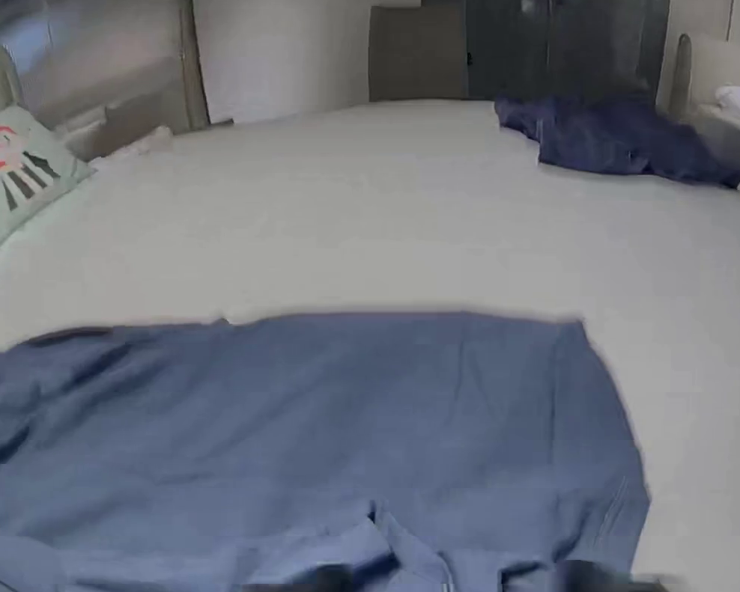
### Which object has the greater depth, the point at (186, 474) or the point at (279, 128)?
The point at (279, 128).

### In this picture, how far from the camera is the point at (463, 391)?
17 centimeters.

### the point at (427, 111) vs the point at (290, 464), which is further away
The point at (427, 111).

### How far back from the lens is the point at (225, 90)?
246 centimeters.

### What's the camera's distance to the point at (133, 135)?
194 centimeters.

